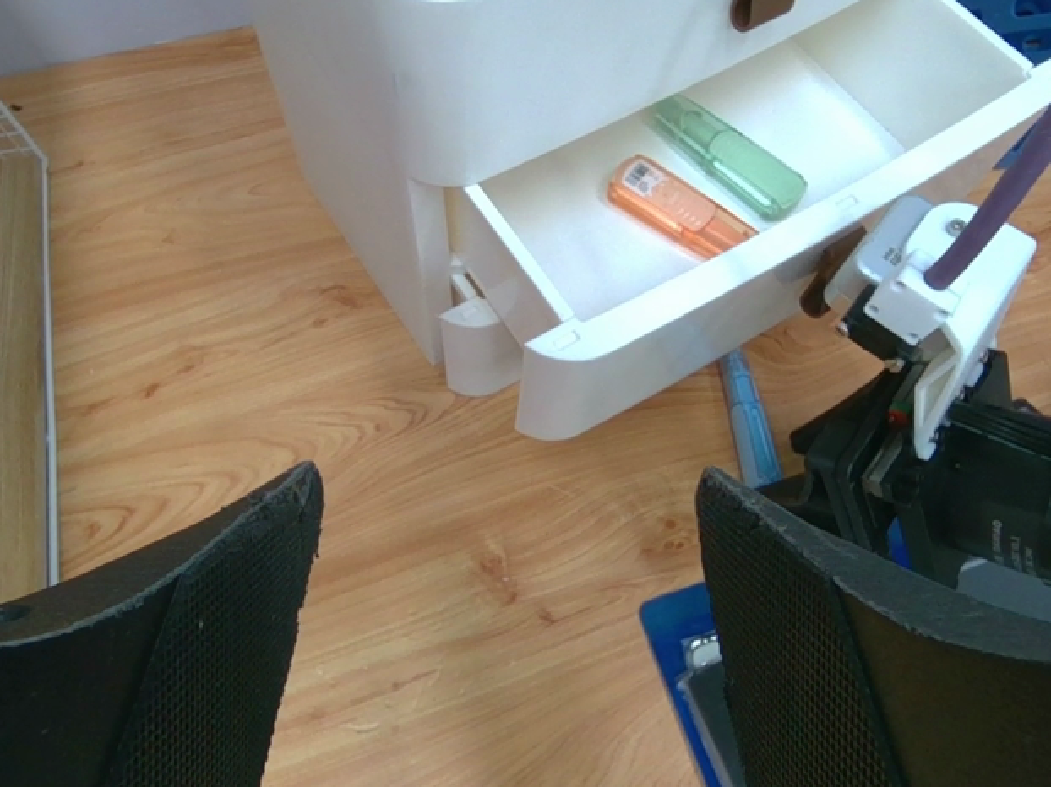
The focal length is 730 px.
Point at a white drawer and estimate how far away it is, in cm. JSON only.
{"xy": [893, 98], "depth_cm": 35.7}
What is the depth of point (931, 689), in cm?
6.6
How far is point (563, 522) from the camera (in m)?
0.367
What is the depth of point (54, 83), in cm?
48.3
